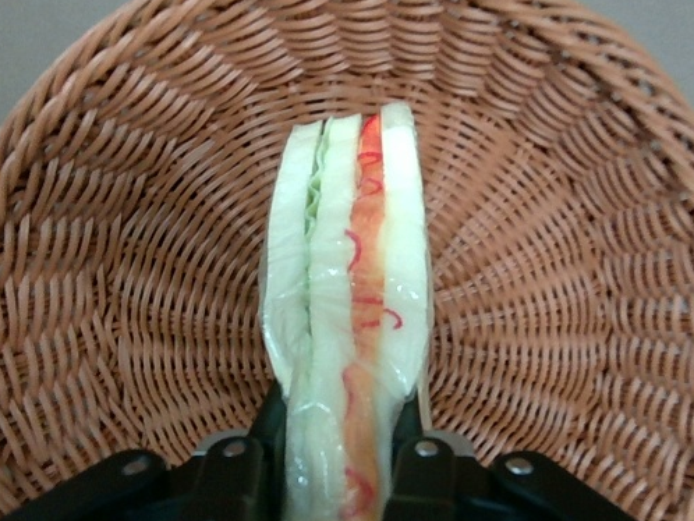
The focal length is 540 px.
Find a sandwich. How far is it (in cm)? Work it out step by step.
Location: (349, 255)
Edges: (262, 331), (429, 331)
Span in pixels = 429 − 262 = 167 px
True span ≈ 4.7 cm
Distance = focal length × true span / span in pixels = 540 × 4.7 / 167 = 15.2 cm
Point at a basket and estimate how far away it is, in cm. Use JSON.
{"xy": [592, 198], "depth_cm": 22.4}
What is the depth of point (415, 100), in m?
0.225
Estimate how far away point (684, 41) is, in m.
0.237
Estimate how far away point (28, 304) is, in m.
0.205
